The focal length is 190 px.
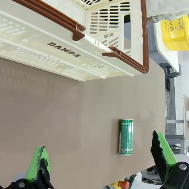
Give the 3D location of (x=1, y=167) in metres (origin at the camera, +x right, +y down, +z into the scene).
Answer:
(-0.188, 0.149, 0.337)

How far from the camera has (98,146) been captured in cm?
59.4

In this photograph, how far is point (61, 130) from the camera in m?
0.48

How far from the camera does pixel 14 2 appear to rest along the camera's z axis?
0.18 meters

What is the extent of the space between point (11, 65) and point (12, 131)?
5.49 inches

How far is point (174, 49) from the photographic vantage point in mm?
1364

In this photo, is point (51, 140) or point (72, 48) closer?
point (72, 48)

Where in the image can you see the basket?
(49, 52)

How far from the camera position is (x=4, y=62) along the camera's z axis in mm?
364

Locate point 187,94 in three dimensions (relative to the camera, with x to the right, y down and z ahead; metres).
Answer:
(2.216, 0.011, 4.189)

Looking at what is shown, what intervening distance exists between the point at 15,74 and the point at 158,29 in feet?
3.75

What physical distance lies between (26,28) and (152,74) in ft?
2.85

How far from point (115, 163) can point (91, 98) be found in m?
0.27

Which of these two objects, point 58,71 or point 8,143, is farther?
point 58,71

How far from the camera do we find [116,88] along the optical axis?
0.70 m

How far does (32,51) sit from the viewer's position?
326 millimetres

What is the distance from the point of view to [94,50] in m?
0.32

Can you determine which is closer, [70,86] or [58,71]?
[58,71]
